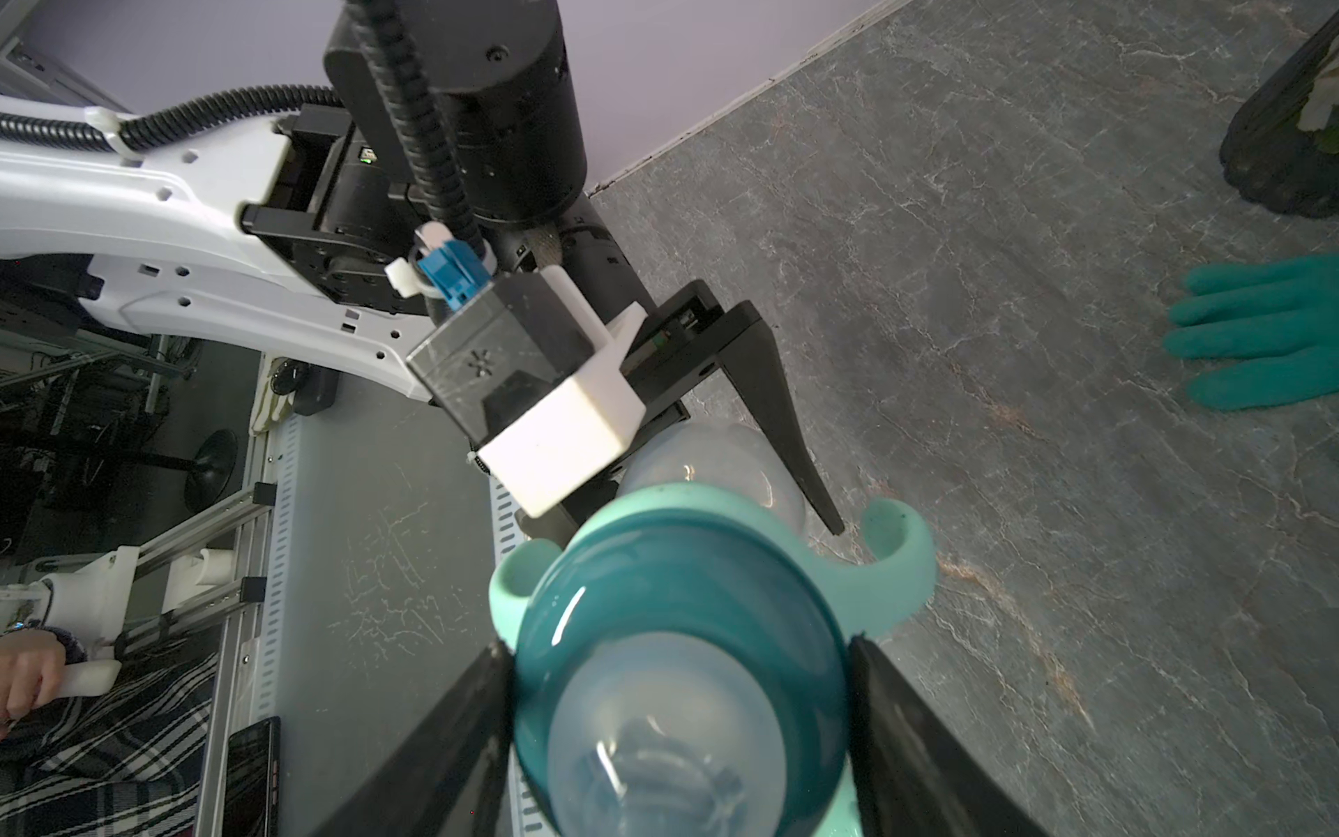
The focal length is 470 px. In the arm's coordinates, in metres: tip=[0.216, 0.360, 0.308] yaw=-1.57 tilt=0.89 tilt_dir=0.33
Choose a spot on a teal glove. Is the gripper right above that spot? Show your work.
Teal glove: at (1229, 323)
Where the gripper would land: (822, 619)
Error right in the picture ~ 0.266 m
Error up in the picture ~ 0.165 m
Picture right, in the arm's axes = (cos(yaw), sin(yaw)) = (cos(-1.57), sin(-1.57)) = (0.001, -1.000)
Picture up, in the arm's axes = (-sin(yaw), cos(yaw)) = (1.000, 0.001)
Move = error right * picture right + error up * picture up = 0.266 * (0.001, -1.000) + 0.165 * (1.000, 0.001) = (0.165, -0.266) m
Goal = tip + move = (0.216, 0.360) + (0.165, -0.266) = (0.381, 0.094) m
Length of the move = sqrt(0.165**2 + (-0.266)**2) = 0.313 m
Lined up (within 0.02 m)? 0.313 >= 0.02, so no
